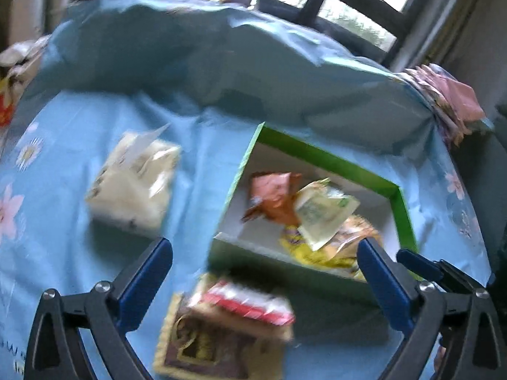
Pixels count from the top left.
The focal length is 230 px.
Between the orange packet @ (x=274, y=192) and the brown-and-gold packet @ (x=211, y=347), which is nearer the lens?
the brown-and-gold packet

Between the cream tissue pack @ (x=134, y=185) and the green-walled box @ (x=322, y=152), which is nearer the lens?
the cream tissue pack

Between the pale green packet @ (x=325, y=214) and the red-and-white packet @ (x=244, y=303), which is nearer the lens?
the red-and-white packet

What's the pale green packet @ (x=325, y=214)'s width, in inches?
about 2.9 in

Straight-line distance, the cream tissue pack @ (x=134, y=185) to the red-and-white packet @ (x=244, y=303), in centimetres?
about 15.3 cm

